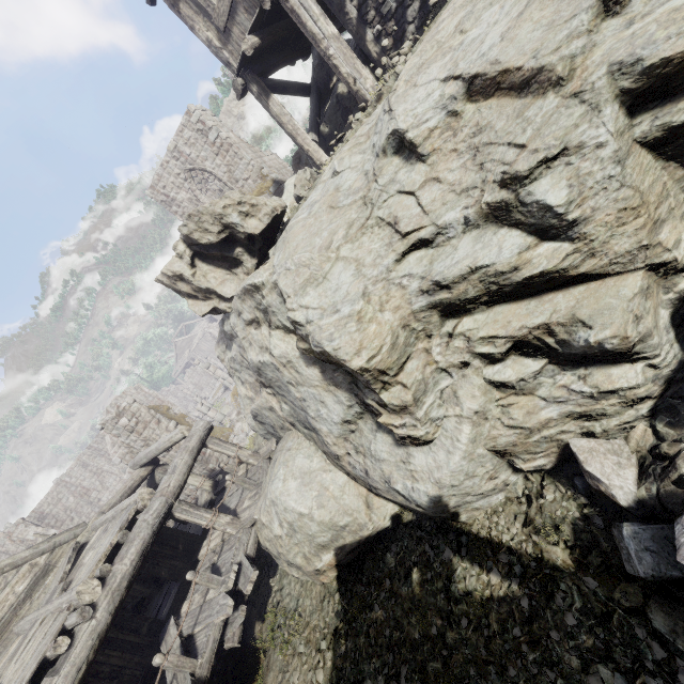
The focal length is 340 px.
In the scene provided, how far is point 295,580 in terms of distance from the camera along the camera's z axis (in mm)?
9023

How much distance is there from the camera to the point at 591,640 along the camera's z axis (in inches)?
155

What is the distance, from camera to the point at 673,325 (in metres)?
4.07

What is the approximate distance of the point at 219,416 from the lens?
2238 centimetres

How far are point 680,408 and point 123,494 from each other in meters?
12.9

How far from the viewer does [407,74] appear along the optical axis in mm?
5047

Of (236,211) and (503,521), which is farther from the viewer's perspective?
(236,211)

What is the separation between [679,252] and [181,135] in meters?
23.1

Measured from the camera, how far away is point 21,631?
6.94m

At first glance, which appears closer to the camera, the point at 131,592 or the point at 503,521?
the point at 503,521

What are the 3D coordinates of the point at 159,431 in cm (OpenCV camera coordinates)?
(-829, 406, 1556)

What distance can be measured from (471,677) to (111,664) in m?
7.95

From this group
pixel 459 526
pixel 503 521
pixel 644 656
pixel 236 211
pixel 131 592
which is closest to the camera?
pixel 644 656

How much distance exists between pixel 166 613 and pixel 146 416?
28.9ft

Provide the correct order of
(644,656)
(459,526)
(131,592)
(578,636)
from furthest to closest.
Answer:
(131,592) → (459,526) → (578,636) → (644,656)

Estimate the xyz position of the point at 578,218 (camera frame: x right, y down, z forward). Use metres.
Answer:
(2.57, -1.34, 3.72)

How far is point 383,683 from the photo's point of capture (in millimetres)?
5684

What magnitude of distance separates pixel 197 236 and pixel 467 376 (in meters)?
6.46

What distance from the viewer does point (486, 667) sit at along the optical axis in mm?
4625

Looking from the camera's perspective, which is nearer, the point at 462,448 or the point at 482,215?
the point at 482,215

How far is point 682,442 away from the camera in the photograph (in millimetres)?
3818

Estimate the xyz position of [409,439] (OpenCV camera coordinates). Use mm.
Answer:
(1099, 1584, 5539)

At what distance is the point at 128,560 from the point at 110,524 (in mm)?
1805
